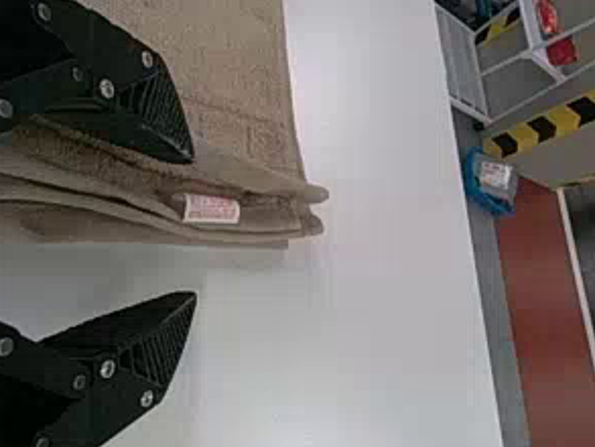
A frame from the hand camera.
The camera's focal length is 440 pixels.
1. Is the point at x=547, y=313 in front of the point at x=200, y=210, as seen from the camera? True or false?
False
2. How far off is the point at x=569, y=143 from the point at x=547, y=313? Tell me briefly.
Around 0.901 m.
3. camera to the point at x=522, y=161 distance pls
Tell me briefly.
About 2.148 m from the camera.
